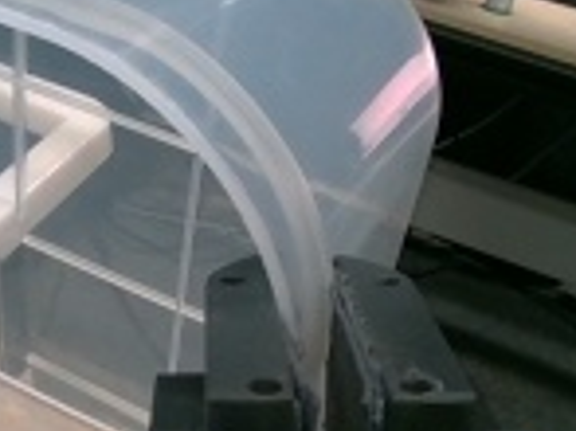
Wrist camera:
closer to camera: the surface at (476, 240) or the surface at (448, 29)? -> the surface at (448, 29)
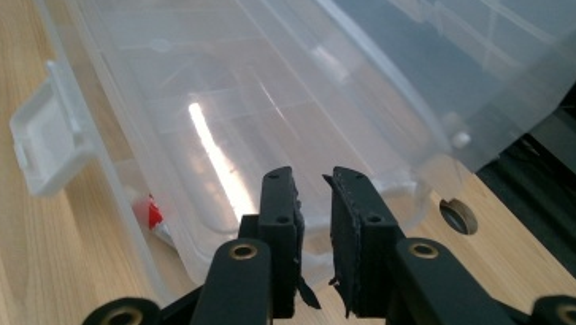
closer to camera: the surface at (575, 103) or the surface at (30, 300)? -> the surface at (30, 300)
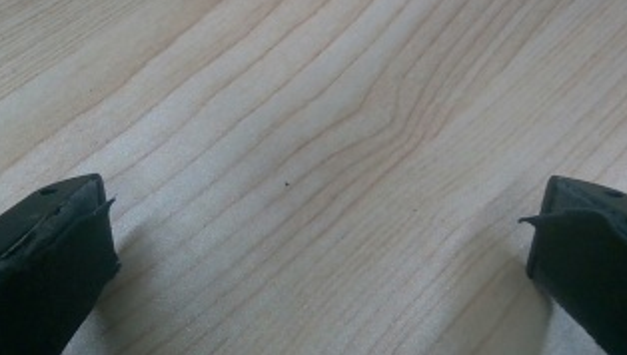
closer to camera: the surface at (568, 296) or the surface at (112, 192)? -> the surface at (568, 296)
